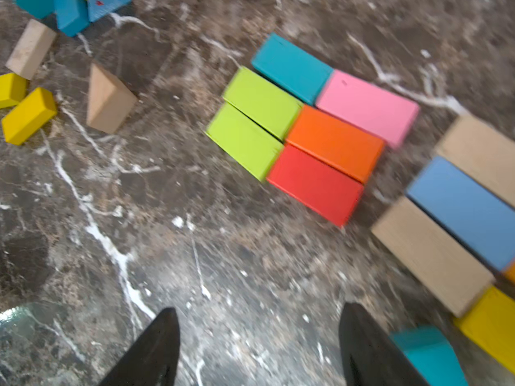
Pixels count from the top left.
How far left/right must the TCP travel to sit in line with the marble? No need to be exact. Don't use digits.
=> left eighteen centimetres
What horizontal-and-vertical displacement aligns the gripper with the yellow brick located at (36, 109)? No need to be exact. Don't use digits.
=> left twenty-four centimetres and up one centimetre
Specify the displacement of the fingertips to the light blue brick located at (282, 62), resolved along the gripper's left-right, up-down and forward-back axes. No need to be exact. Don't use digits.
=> right one centimetre, up six centimetres and forward sixteen centimetres
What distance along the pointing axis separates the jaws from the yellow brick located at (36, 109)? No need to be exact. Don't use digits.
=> twenty-one centimetres
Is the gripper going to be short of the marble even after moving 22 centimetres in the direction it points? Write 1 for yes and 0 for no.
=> 0
